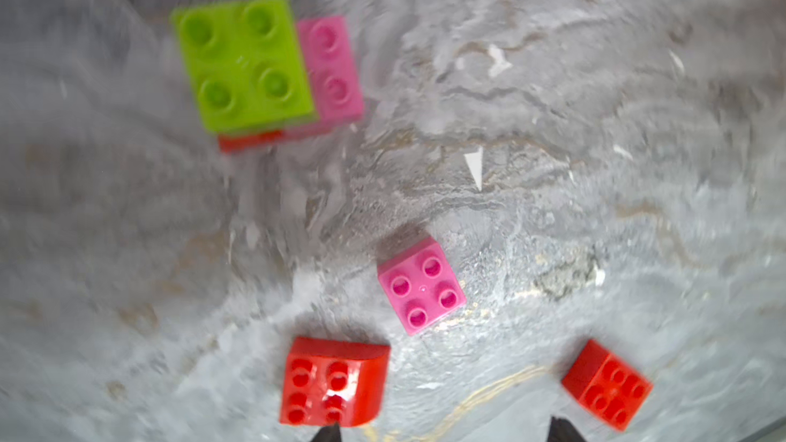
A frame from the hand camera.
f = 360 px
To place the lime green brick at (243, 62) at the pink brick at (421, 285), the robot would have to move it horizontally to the right in the image.
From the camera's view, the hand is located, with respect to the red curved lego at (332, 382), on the right.
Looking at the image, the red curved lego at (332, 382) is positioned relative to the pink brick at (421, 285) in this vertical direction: down.
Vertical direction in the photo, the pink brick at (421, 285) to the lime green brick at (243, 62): up.
